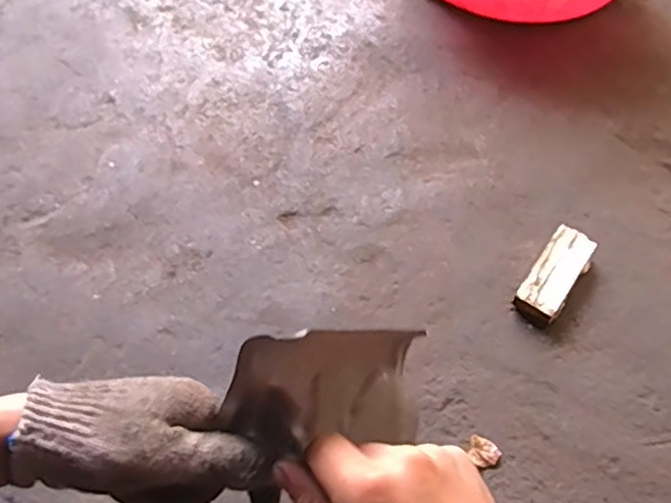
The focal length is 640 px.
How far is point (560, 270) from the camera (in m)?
0.899
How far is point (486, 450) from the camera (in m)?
0.825
